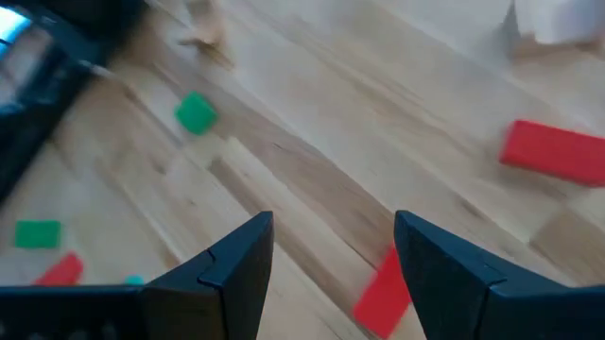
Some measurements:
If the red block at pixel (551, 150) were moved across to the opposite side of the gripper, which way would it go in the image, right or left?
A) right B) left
B) left
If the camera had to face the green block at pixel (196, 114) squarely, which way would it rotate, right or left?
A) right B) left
B) left
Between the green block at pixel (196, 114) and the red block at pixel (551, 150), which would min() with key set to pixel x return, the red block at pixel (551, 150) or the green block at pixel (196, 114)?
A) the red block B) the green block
B) the green block
